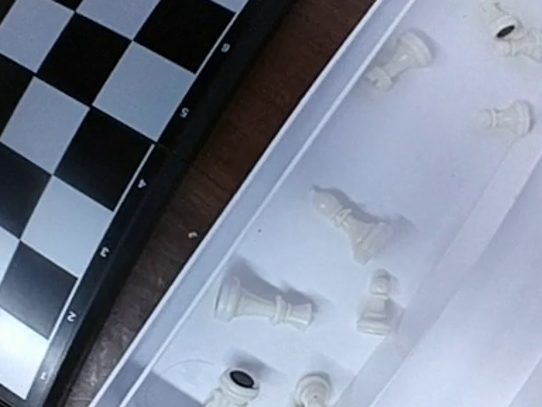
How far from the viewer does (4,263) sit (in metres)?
0.184

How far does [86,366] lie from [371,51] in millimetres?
181

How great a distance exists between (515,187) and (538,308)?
70 mm

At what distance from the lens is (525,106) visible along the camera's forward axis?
0.196m

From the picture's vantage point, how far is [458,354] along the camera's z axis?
0.204 metres

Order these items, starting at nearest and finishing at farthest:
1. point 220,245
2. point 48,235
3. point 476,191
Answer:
point 220,245 → point 48,235 → point 476,191

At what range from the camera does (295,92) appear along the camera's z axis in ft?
0.680

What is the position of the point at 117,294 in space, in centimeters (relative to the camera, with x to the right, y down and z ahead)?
(-6.5, 3.8, 19.3)

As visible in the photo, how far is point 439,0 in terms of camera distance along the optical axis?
20.7cm

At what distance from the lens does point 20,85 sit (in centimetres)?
18.5

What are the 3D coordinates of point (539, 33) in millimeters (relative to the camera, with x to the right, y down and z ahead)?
(127, -84, 196)

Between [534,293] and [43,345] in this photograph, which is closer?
[43,345]

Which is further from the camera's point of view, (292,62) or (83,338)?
(292,62)

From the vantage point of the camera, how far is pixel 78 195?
18.6 centimetres

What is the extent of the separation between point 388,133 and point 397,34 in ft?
0.154

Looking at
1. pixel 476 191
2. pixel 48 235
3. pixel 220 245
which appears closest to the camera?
pixel 220 245

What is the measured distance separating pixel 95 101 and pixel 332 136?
0.331 ft

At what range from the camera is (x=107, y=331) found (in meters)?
0.201

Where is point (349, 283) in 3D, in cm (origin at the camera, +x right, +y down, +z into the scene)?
(3.4, 3.4, 20.2)

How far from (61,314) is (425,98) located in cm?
18.4

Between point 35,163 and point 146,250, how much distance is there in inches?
2.40

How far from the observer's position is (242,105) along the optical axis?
20.6 cm
